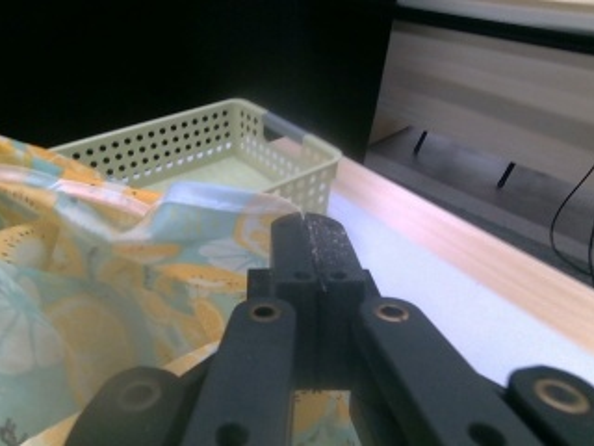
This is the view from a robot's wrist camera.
(1) Give a pixel on the basket, and its distance along the optical axis in metres. If it isn't there, say none.
Solution: (x=245, y=140), 0.537 meters
